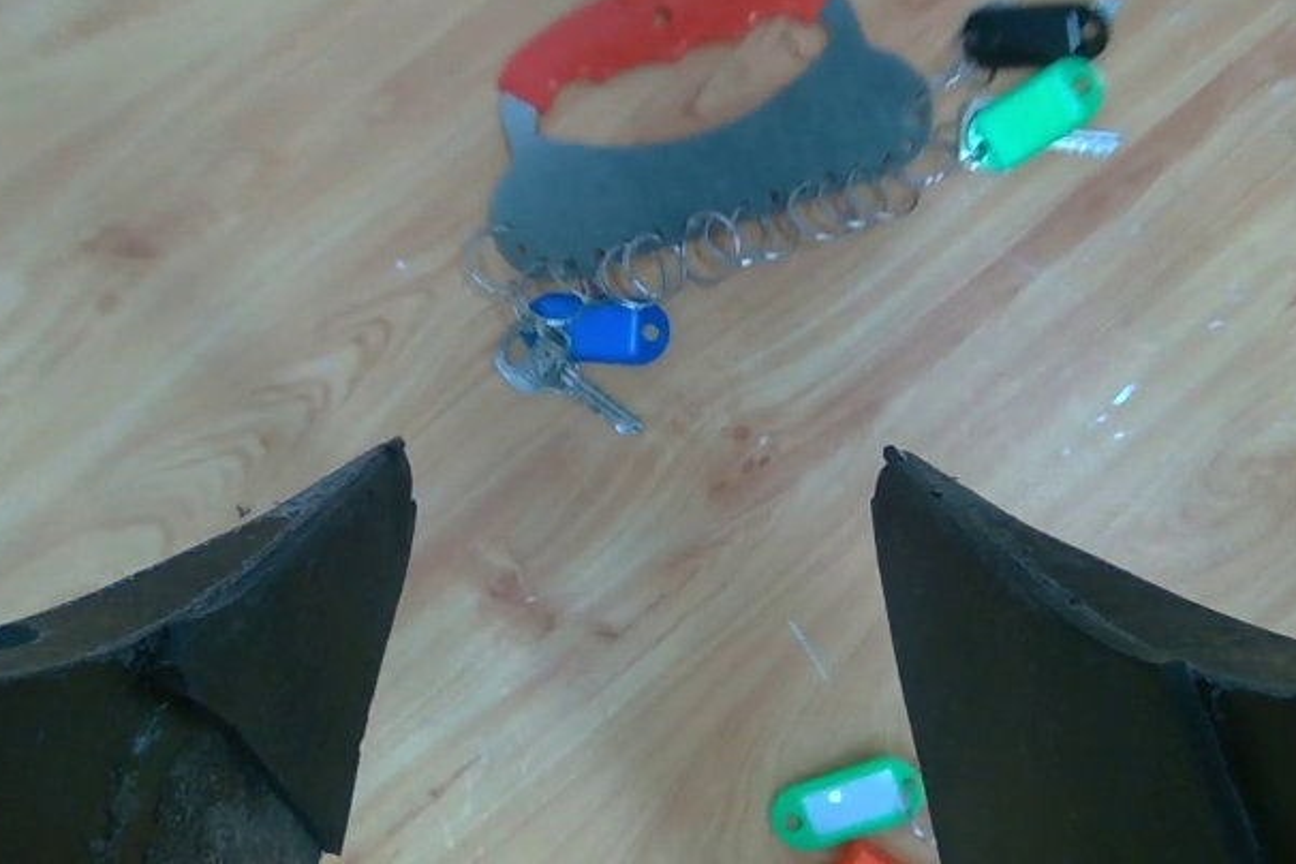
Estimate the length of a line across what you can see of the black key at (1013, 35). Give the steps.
Actual span: about 5.0 cm
Opposite edges: (960, 44), (1108, 19)
Apparent span = sqrt((1108 - 960)^2 + (44 - 19)^2) = 150 px
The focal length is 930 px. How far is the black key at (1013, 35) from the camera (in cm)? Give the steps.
Depth = focal length * actual span / apparent span = 930 * 5.0 / 150 = 31.0 cm
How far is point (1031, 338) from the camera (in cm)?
30.3
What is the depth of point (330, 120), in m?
0.32
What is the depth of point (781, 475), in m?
0.30
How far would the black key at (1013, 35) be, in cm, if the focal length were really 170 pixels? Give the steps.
Depth = focal length * actual span / apparent span = 170 * 5.0 / 150 = 5.7 cm
